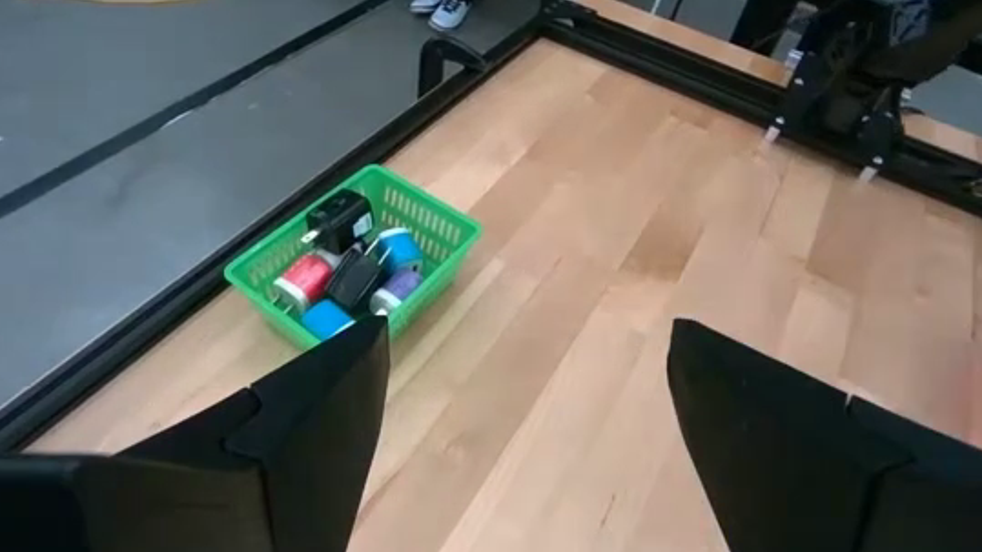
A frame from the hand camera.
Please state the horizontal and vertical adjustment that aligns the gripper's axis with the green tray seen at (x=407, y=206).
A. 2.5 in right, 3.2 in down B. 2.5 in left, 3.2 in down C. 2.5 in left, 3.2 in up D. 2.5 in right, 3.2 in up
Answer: B
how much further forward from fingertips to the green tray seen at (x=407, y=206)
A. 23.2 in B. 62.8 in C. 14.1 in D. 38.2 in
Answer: C
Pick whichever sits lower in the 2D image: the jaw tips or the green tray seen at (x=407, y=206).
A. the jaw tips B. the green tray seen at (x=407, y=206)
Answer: A
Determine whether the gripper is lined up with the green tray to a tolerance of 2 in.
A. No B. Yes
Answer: A
